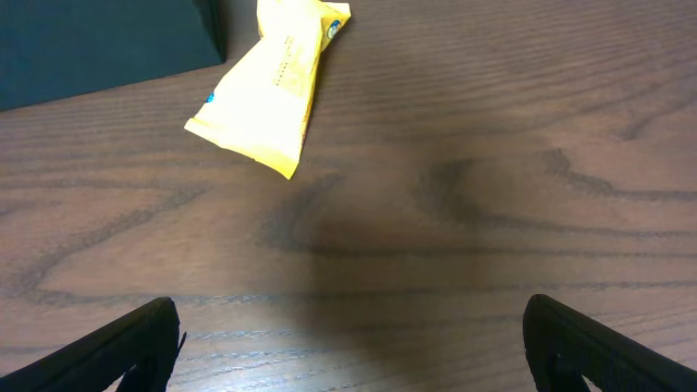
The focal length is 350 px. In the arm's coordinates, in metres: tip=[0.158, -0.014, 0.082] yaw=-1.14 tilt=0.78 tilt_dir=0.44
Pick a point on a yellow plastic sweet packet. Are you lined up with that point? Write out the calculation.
Yellow plastic sweet packet: at (253, 115)
Spot straight below the gripper: (346, 324)
Offset right in the image ≈ -0.054 m
Offset up in the image ≈ 0.112 m
Image right, in the arm's axes = (cos(yaw), sin(yaw)) = (cos(-1.14), sin(-1.14)) = (0.418, -0.909)
Image up, in the arm's axes = (-sin(yaw), cos(yaw)) = (0.909, 0.418)
Move = offset right · image right + offset up · image up = -0.054 · (0.418, -0.909) + 0.112 · (0.909, 0.418) = (0.079, 0.096) m
New position = tip + move = (0.158, -0.014) + (0.079, 0.096) = (0.237, 0.082) m
Length of the move = √(0.079² + 0.096²) = 0.124 m
Lined up (within 0.02 m)? 0.124 ≥ 0.02, so no
